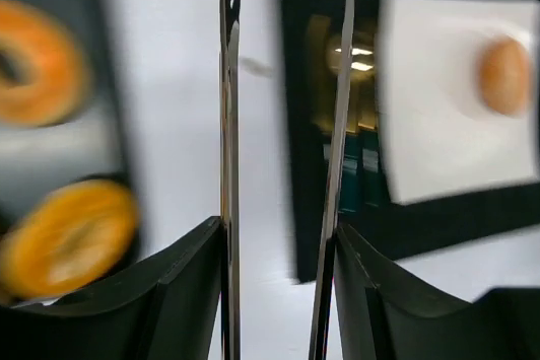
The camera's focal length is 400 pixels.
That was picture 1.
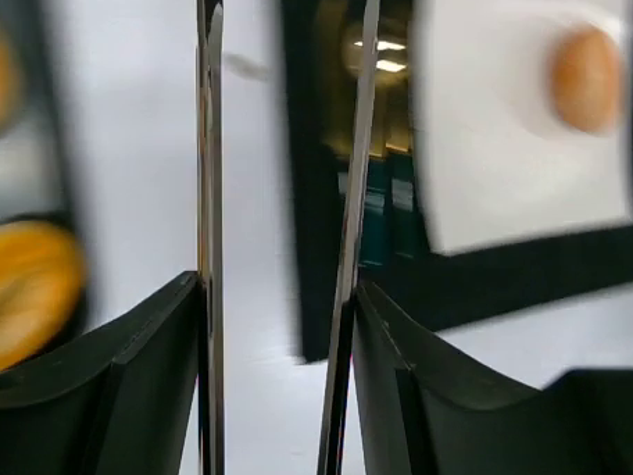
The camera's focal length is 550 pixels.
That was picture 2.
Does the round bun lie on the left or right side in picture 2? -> right
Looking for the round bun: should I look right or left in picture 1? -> right
